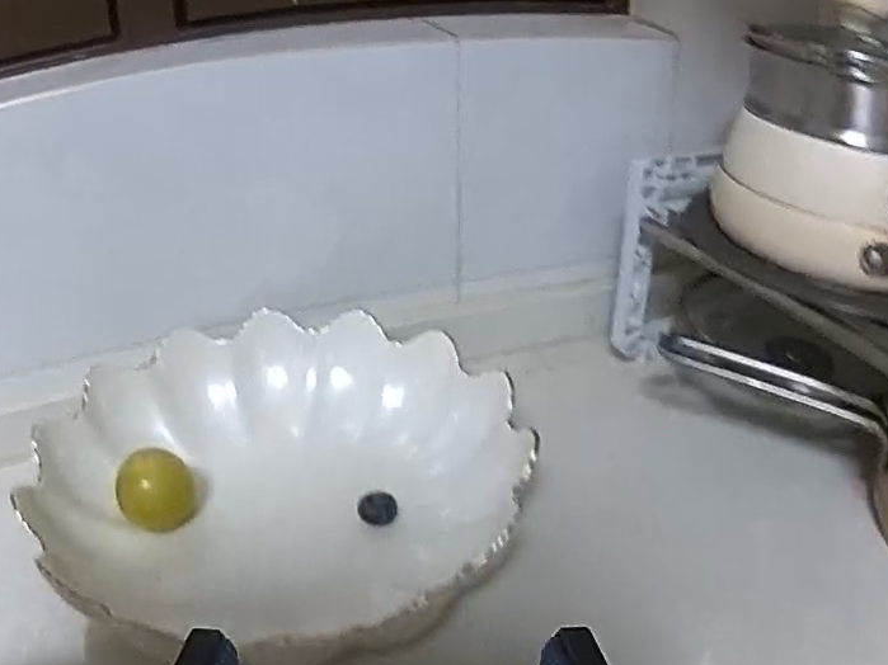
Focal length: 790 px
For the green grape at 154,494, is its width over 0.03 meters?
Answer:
yes
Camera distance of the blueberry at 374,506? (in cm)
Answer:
Depth: 43.7 centimeters.
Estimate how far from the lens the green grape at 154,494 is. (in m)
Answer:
About 0.425 meters.
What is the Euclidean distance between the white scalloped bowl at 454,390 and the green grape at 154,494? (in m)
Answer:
About 0.188 meters.
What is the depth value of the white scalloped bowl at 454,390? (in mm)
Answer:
Around 476 millimeters.
